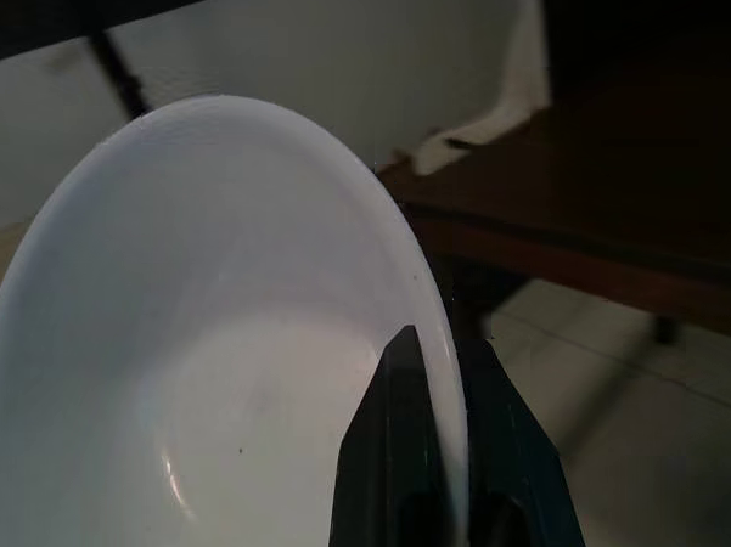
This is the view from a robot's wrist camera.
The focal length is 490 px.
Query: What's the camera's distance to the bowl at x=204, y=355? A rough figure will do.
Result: approximately 14cm
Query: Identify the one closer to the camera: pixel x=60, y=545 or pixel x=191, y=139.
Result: pixel x=191, y=139
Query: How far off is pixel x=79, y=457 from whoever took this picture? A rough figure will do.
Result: approximately 14cm
